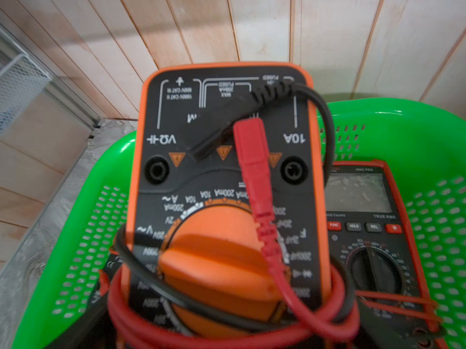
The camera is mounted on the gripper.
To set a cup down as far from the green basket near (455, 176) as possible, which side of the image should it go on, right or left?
left

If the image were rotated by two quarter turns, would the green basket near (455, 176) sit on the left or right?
left

